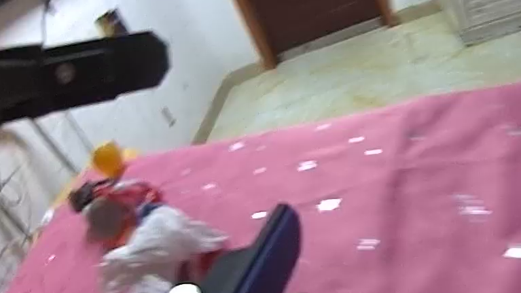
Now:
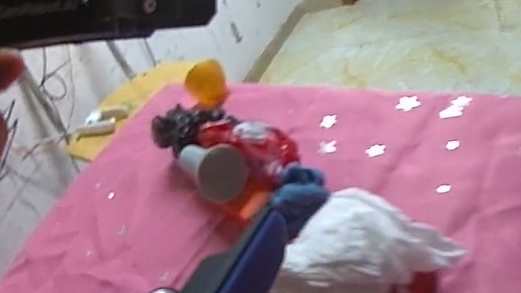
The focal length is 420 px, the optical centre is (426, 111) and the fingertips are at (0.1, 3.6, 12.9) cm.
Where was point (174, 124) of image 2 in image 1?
[85, 199]
